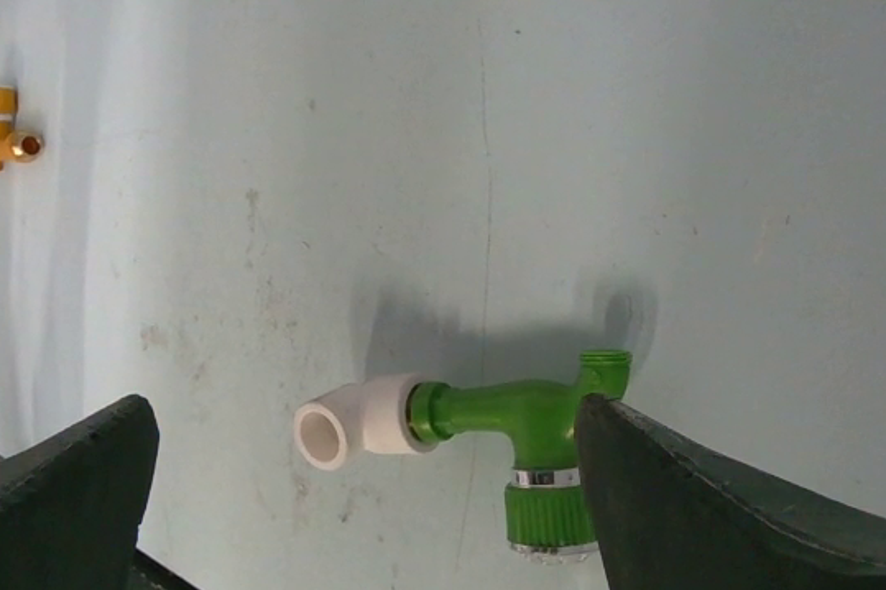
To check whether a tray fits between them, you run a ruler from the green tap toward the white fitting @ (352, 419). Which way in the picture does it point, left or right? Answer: left
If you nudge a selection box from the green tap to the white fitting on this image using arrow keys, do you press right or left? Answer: left
